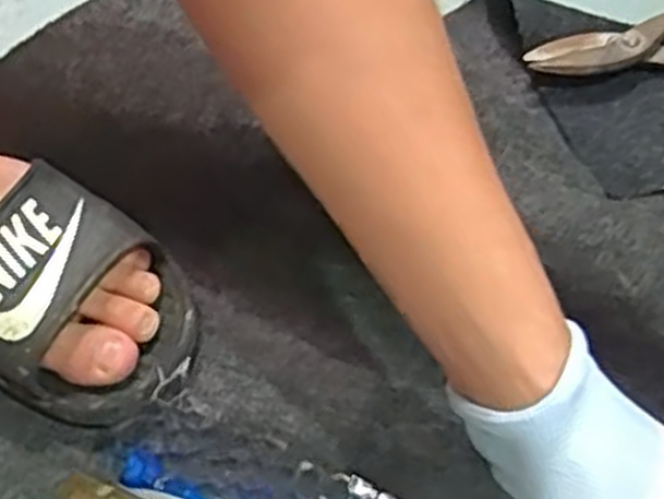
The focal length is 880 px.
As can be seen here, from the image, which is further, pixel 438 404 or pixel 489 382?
pixel 438 404

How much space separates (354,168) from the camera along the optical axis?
321 millimetres

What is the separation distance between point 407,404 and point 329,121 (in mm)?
203

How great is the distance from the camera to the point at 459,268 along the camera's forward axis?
320 millimetres

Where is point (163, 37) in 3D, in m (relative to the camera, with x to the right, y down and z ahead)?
(-0.096, -0.121, 0.508)

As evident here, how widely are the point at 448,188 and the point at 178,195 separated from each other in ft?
0.789

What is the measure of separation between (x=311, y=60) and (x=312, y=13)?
0.016 metres

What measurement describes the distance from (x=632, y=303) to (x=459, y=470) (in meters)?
0.121

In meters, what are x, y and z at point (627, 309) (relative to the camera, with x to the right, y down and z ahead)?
(0.145, 0.030, 0.419)

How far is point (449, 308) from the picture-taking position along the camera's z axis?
32.7cm

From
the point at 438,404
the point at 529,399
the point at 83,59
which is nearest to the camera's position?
the point at 529,399

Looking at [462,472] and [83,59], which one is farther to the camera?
[83,59]

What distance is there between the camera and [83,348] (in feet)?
1.561

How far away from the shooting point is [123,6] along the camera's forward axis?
0.522 m

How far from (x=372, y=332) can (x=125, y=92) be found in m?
0.194

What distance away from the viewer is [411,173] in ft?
1.034

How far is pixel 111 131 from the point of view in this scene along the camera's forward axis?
1.710ft

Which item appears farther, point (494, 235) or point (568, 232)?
point (568, 232)

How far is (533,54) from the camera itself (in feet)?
1.882

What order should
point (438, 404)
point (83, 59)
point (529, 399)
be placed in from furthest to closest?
point (83, 59), point (438, 404), point (529, 399)

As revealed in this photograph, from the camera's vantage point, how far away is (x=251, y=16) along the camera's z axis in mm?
313

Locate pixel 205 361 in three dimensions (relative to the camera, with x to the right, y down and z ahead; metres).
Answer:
(-0.067, 0.060, 0.486)

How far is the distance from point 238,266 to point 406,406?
127mm
